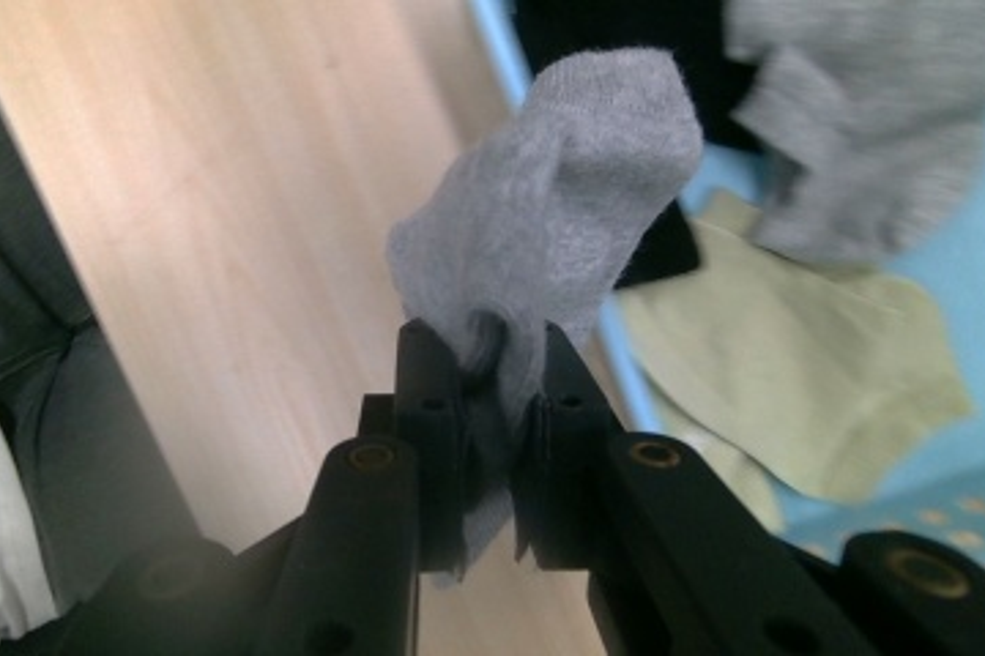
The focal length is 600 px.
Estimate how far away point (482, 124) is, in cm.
24.9
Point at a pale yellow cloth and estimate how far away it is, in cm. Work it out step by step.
Position in the image: (797, 353)
Edges: (691, 277), (926, 433)
Size in the image = sqrt((926 - 691)^2 + (433 - 277)^2) = 282 px
Real size: about 11.5 cm
Depth = focal length * real size / size in the image = 600 * 11.5 / 282 = 24.5 cm
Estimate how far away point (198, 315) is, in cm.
27.3
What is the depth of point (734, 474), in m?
0.235
